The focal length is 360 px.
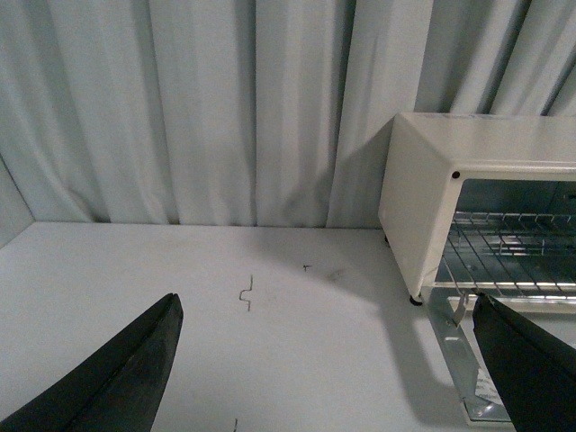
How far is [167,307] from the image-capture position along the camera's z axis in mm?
91

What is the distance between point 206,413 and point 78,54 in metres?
0.454

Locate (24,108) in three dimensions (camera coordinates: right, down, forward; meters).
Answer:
(-0.370, -0.159, 0.501)

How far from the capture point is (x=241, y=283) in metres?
0.497

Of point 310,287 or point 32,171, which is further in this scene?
point 32,171

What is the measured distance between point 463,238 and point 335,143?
234 millimetres

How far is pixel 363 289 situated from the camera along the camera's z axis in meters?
0.488

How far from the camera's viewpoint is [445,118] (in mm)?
486

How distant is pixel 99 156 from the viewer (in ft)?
1.761

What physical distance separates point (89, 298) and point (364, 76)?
1.517ft

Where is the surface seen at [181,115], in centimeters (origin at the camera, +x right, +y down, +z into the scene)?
(-15.0, -14.8, 50.3)

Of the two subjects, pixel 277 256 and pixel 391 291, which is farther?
pixel 277 256

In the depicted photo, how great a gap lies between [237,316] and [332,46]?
364mm

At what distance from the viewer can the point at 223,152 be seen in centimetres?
53.9

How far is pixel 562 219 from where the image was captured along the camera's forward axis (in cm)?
54.0

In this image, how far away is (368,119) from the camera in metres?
0.503

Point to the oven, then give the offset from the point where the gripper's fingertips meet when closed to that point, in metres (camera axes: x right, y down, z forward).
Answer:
[422,198], offset (0.144, -0.047, 0.306)

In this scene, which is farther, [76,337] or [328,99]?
[328,99]
